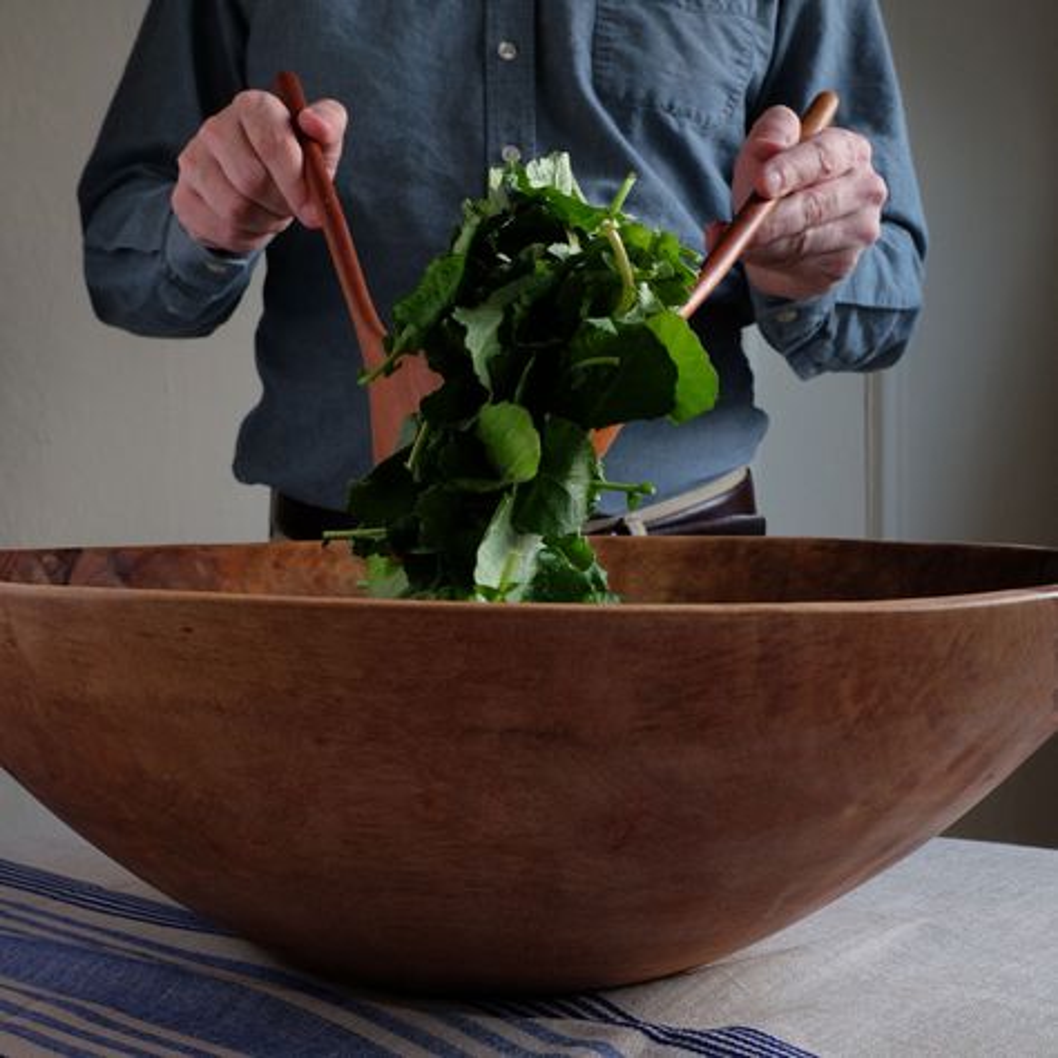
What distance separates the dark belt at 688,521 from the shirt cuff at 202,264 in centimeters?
around 39 centimetres

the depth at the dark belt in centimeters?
around 172 centimetres

